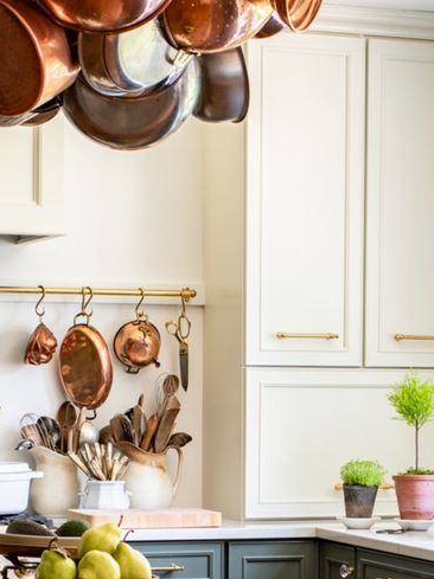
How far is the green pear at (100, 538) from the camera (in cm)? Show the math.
Endpoints: (80, 540), (122, 540)
True size ~ 7.1 cm
Apparent size = 122 - 80 = 42 px
Focal length ~ 1440 px
Depth = focal length * true size / apparent size = 1440 * 7.1 / 42 = 243.4 cm
